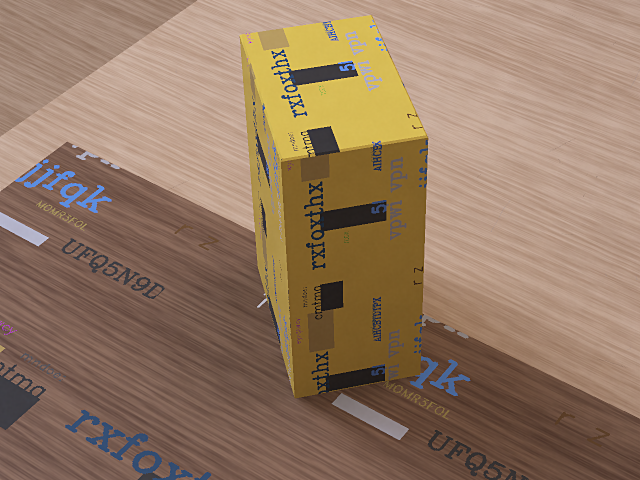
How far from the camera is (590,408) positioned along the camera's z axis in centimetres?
65.2

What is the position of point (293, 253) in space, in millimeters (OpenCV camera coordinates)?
(-11, 6, 597)

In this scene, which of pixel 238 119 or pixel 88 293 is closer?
pixel 88 293

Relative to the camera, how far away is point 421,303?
636 mm

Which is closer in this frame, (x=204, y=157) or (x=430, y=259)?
(x=430, y=259)

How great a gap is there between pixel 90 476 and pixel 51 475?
18 mm

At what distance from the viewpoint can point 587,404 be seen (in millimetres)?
654

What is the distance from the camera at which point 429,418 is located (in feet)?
2.134

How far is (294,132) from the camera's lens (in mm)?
574

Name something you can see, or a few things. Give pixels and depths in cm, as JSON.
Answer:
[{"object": "box", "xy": [337, 202], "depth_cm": 58.3}]

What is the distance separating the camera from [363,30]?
628 millimetres

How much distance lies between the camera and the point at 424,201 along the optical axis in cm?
59.4

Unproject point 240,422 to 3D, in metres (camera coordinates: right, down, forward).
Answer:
(-0.037, 0.086, 0.652)

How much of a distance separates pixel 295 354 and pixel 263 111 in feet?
0.392

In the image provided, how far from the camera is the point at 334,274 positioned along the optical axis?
24.07 inches

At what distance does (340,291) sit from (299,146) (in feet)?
0.270

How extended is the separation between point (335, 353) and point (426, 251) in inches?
4.46

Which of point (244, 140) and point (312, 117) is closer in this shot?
point (312, 117)
